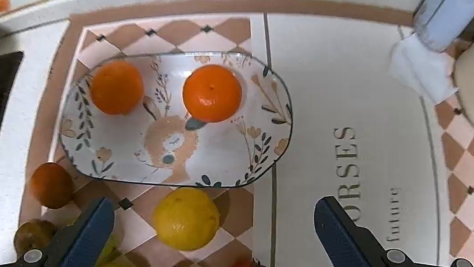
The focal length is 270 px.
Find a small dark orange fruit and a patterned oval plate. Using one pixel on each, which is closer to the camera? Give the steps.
Small dark orange fruit: at (211, 89), depth ≈ 27.3 cm
Patterned oval plate: at (157, 143), depth ≈ 30.7 cm
Comparison: 27.3 < 30.7
Answer: small dark orange fruit
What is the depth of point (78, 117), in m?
0.320
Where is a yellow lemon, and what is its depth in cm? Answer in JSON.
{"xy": [186, 217], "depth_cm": 22.7}
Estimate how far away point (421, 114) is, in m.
0.294
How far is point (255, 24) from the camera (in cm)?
36.4
